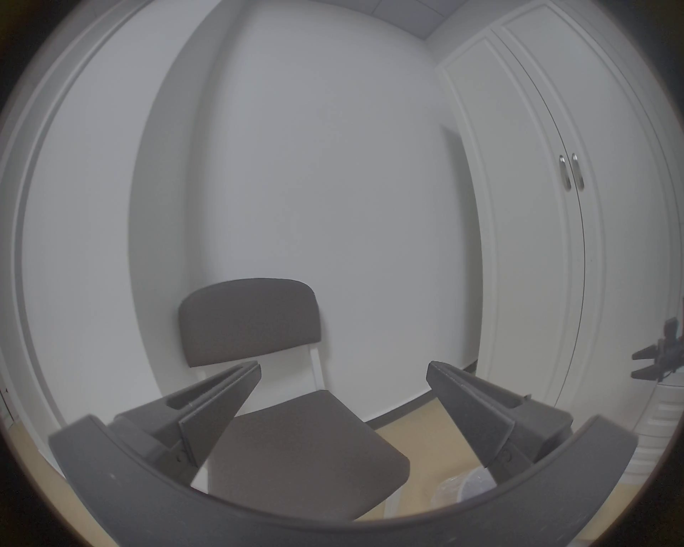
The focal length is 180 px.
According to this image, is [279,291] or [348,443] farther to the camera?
[279,291]

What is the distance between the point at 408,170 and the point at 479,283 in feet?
2.583

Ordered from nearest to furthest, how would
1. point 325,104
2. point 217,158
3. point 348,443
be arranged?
1. point 348,443
2. point 217,158
3. point 325,104

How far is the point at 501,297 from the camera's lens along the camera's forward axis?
57.8cm

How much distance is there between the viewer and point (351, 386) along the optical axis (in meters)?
0.684

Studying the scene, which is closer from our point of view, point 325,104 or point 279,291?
point 279,291

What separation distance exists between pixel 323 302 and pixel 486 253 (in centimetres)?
67.4

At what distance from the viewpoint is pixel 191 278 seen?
0.472 m

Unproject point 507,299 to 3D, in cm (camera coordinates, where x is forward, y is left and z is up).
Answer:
(55.0, -63.4, -9.5)

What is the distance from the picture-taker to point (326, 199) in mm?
620

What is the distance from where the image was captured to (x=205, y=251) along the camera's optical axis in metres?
0.488

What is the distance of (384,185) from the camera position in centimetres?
70.2

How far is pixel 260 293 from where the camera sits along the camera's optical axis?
0.461 meters

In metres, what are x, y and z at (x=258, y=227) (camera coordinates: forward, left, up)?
(0.546, 0.262, 0.152)

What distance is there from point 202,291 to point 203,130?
57.3cm

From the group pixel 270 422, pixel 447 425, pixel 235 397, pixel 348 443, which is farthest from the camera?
pixel 447 425

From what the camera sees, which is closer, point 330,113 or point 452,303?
point 330,113

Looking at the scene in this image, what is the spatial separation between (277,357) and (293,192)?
558 mm

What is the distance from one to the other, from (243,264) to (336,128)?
631 millimetres

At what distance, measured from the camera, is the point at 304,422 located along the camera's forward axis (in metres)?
0.386

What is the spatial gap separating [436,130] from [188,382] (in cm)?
153.2

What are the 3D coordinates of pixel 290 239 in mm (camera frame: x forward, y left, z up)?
(584, 165, 116)

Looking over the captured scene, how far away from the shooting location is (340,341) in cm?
65.9
